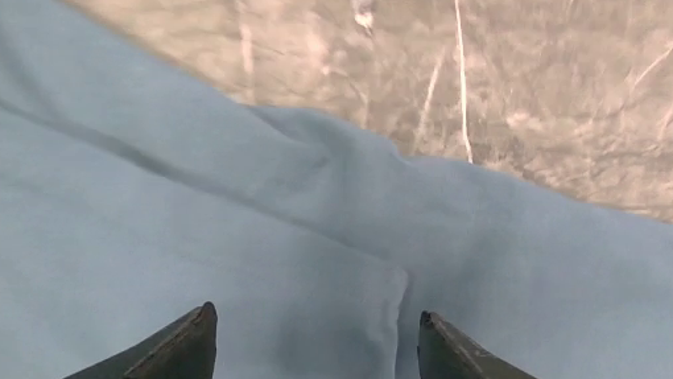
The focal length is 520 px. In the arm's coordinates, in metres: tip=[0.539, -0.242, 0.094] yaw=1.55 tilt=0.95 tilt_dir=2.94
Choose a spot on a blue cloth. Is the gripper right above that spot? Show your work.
Blue cloth: pixel (314, 268)
Where the gripper would land: (281, 308)
Error right in the picture ≈ 0.014 m
Error up in the picture ≈ 0.018 m
Picture right, in the arm's axes = (cos(yaw), sin(yaw)) = (cos(1.55), sin(1.55)) = (0.021, 1.000)
Picture up, in the arm's axes = (-sin(yaw), cos(yaw)) = (-1.000, 0.021)
Move = error right × picture right + error up × picture up = 0.014 × (0.021, 1.000) + 0.018 × (-1.000, 0.021) = (-0.018, 0.014) m
Goal = tip + move = (0.539, -0.242) + (-0.018, 0.014) = (0.521, -0.228) m
Length of the move = √((-0.018)² + 0.014²) = 0.023 m
Lined up (within 0.02 m)? 0.023 ≥ 0.02, so no
